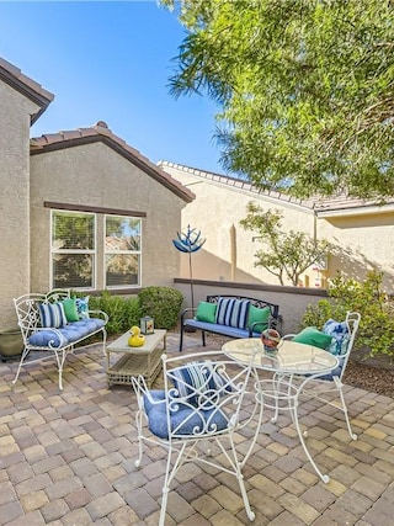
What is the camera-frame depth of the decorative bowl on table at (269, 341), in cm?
362.9
